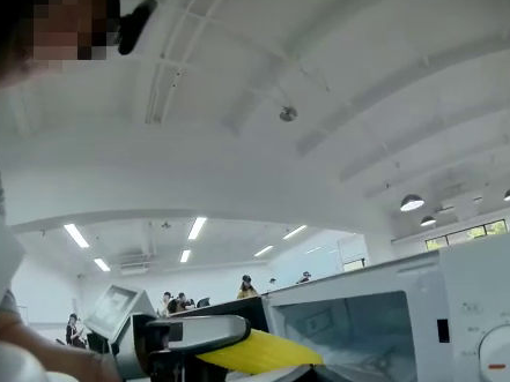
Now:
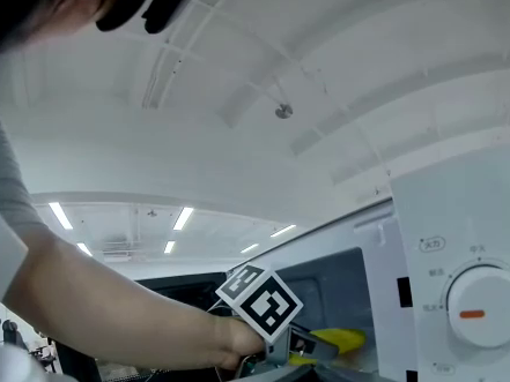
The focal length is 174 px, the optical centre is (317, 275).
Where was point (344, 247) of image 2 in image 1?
[388, 289]
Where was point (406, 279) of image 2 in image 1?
[445, 321]
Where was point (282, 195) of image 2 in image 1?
[293, 197]
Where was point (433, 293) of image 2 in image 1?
[469, 343]
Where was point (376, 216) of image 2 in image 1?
[418, 265]
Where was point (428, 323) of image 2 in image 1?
[464, 364]
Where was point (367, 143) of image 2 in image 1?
[372, 137]
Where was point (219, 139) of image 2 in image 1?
[225, 147]
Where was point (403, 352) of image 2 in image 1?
[439, 377]
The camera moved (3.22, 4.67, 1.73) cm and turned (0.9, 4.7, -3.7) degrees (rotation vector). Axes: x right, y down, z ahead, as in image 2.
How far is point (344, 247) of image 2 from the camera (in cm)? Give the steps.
In image 1: (388, 289)
Lens distortion: small
With the camera's turn undone = (388, 289) rotated by (-0.9, -4.7, 3.7) degrees = (371, 295)
Parallax in y = 295 - 247 = 48 px
Pixels from centre = 295 - 275 = 20 px
Depth = (focal length · move down - pixels from centre · move ahead) / parallax = (174 · 4.67 - 20 · 1.73) / 48 = (812.58 - 34.6) / 48 = 777.98 / 48 = 16.2 cm
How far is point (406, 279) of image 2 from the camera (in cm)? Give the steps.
In image 1: (445, 321)
Lens distortion: too large to triangulate
Depth ≈ 12.2 cm
